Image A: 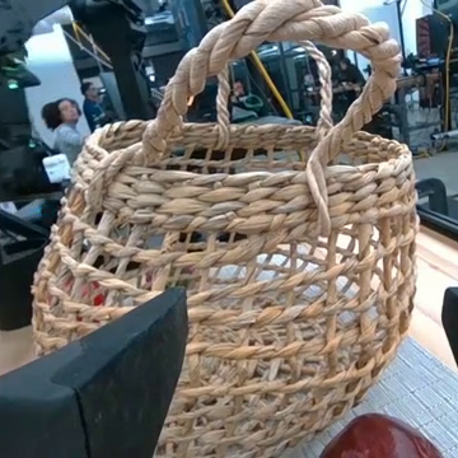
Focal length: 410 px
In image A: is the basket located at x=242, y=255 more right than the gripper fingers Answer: no
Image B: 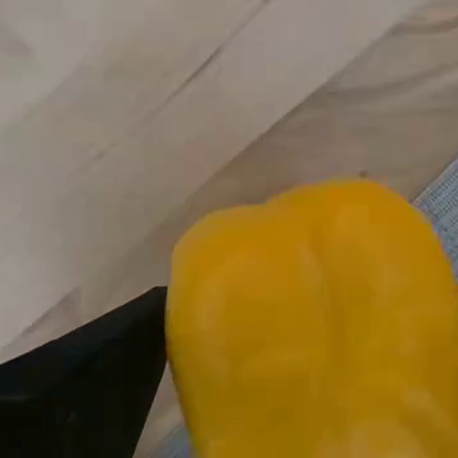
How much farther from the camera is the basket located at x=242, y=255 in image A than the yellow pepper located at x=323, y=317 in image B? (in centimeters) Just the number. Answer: 9.0
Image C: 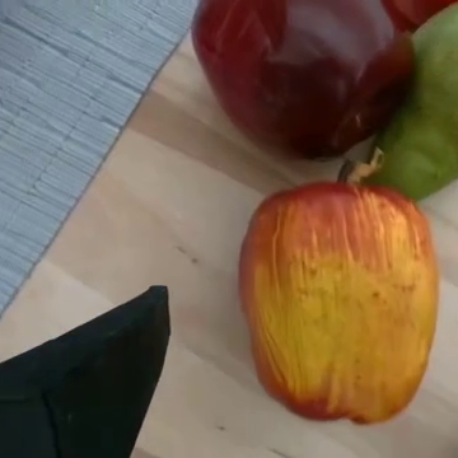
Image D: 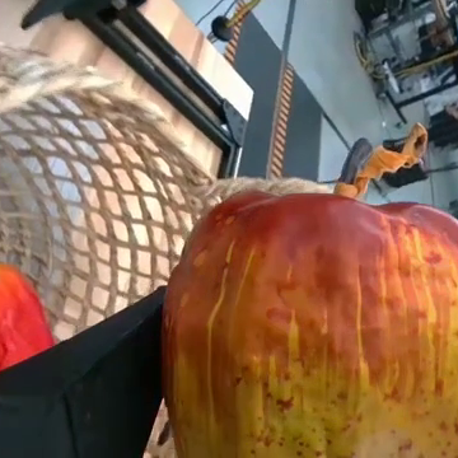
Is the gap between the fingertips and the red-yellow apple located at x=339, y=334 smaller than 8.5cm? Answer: yes
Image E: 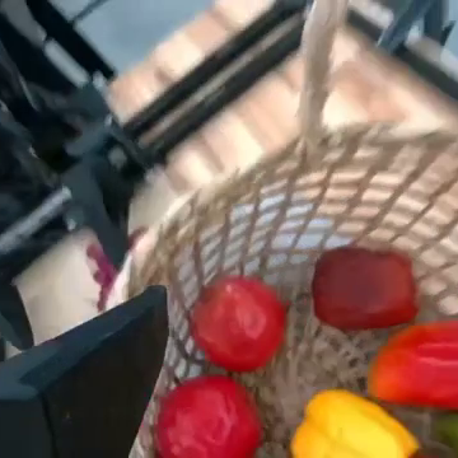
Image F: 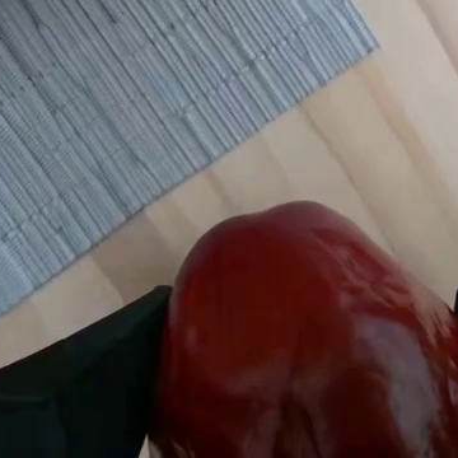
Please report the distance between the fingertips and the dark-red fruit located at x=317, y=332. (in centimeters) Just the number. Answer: 3.5
